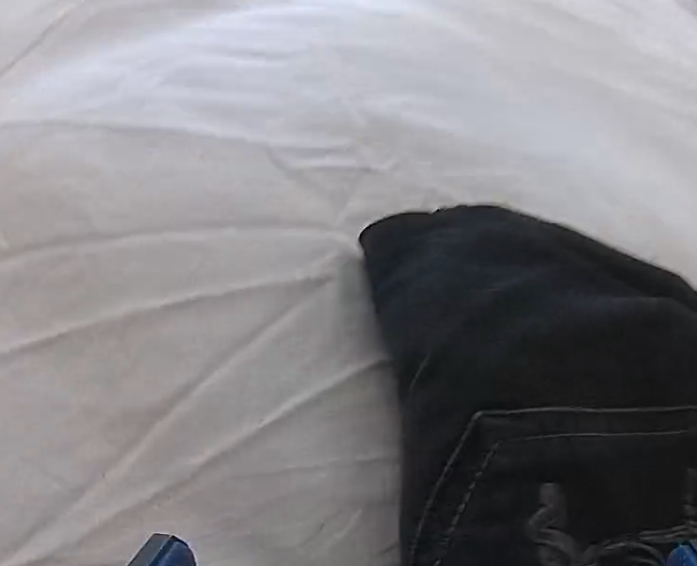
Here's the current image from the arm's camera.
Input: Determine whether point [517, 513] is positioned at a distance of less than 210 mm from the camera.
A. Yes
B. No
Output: A.
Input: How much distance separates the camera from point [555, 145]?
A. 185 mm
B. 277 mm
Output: B.
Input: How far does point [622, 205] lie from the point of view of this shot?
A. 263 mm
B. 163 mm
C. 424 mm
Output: A.
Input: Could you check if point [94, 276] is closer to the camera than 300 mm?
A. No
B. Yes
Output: B.
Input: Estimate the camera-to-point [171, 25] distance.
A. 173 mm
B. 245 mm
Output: B.
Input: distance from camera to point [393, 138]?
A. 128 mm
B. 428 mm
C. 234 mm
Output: C.
